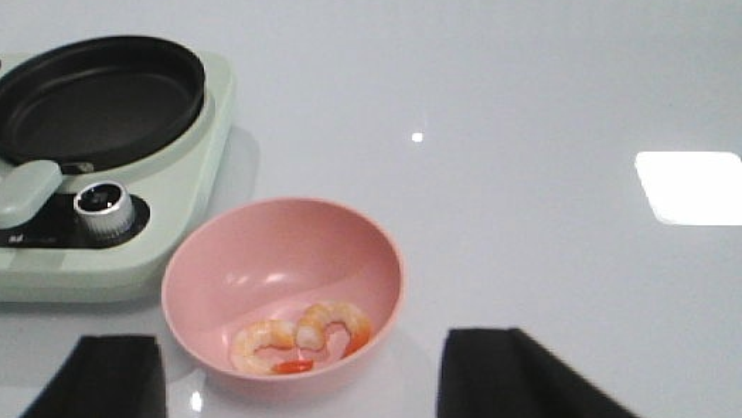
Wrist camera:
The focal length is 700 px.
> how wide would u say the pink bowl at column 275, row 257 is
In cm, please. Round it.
13
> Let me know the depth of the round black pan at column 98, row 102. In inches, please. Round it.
21
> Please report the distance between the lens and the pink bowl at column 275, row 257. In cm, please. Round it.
43
